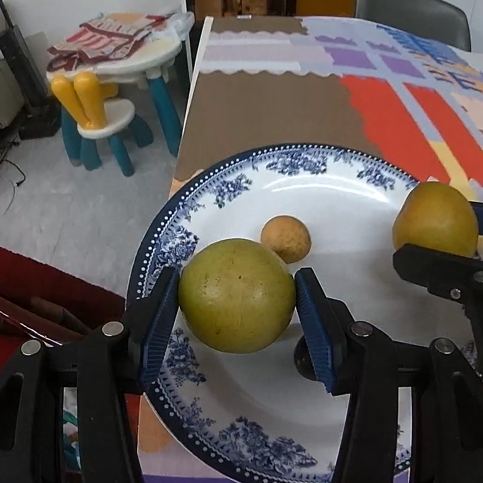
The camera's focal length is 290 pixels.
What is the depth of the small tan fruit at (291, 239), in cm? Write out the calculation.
True size ~ 2.9 cm
Edges: (267, 221), (308, 253)
Apparent size = sqrt((308 - 267)**2 + (253 - 221)**2) = 52 px
Distance from the camera = focal length * true size / apparent size = 290 * 2.9 / 52 = 16.2 cm
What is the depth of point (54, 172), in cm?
124.5
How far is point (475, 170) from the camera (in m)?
0.21
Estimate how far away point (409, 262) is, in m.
0.11
